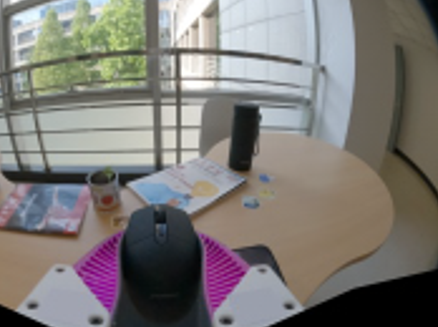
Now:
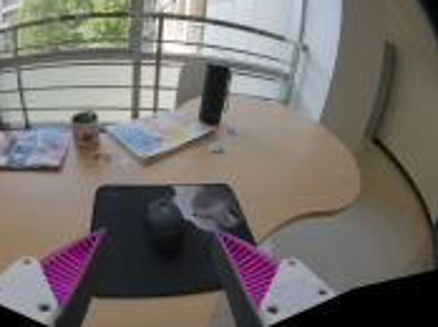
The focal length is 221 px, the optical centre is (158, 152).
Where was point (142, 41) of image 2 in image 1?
[160, 79]
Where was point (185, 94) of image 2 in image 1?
[209, 134]
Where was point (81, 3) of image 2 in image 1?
[96, 40]
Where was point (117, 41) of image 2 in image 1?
[134, 80]
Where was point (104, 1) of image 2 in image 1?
[119, 37]
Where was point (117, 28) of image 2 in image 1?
[134, 65]
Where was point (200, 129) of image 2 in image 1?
[231, 179]
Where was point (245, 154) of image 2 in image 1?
[281, 204]
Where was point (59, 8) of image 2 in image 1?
[74, 46]
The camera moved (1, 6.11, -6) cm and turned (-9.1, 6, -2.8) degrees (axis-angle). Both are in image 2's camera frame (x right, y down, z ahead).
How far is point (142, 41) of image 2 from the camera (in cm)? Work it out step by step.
Match in image 1: (160, 79)
Lens distortion: too large to triangulate
Estimated depth ≈ 163.4 cm
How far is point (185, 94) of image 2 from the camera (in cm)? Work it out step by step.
Match in image 1: (209, 134)
Lens distortion: small
Corrected for the turn = (209, 134) rotated by (9.1, -6, 2.8) degrees = (188, 101)
Disparity in y = 101 − 94 = 7 px, too small to triangulate
Estimated depth ≈ 140.1 cm
